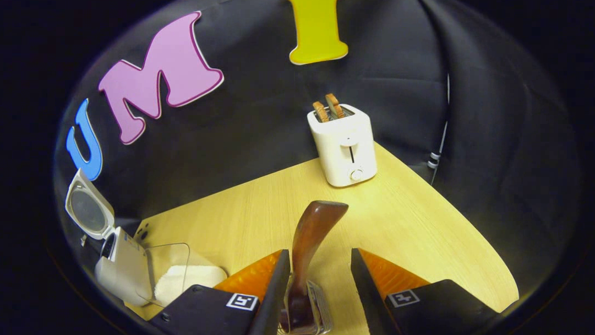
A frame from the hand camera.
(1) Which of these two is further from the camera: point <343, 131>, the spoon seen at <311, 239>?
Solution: point <343, 131>
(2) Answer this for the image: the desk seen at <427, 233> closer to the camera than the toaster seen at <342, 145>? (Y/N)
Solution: Y
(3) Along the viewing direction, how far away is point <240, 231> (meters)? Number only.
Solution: 0.375
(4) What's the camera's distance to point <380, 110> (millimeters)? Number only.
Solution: 474
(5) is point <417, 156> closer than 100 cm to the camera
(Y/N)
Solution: Y
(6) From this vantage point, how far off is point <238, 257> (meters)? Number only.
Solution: 0.310
